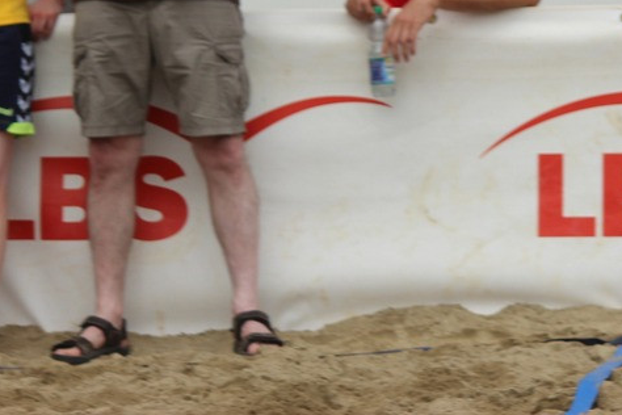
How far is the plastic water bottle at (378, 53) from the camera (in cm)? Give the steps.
Endpoints: (379, 5), (382, 97)
True size ≈ 32.2 cm
Apparent size = sqrt((382 - 379)^2 + (97 - 5)^2) = 92 px
Focal length ≈ 3440 px
Depth = focal length * true size / apparent size = 3440 * 32.2 / 92 = 1204.0 cm
